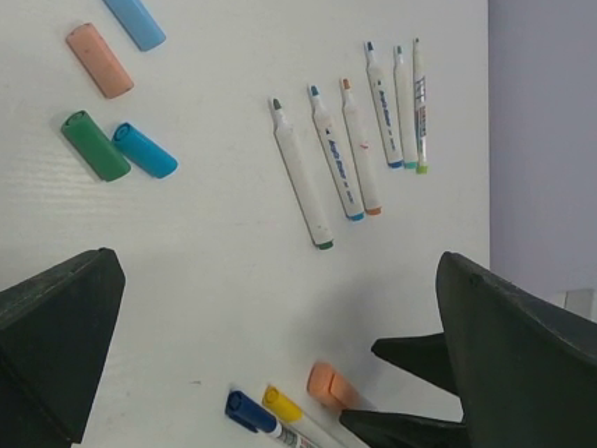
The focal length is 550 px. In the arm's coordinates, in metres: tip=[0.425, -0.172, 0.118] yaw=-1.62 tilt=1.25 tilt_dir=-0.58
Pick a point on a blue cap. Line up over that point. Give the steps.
Blue cap: pixel (242, 409)
Where the gripper would land: (44, 252)
Error right in the image ≈ 0.115 m
Error up in the image ≈ -0.086 m
Image right, in the arm's axes = (cos(yaw), sin(yaw)) = (cos(-1.62), sin(-1.62)) = (-0.049, -0.999)
Image up, in the arm's axes = (-sin(yaw), cos(yaw)) = (0.999, -0.049)
Move = error right × image right + error up × image up = 0.115 × (-0.049, -0.999) + (-0.086) × (0.999, -0.049) = (-0.092, -0.111) m
Target = tip + move = (0.425, -0.172) + (-0.092, -0.111) = (0.333, -0.283) m
Distance to move = √((-0.092)² + (-0.111)²) = 0.144 m
Lined up to begin with (within 0.02 m)? 0.144 ≥ 0.02, so no
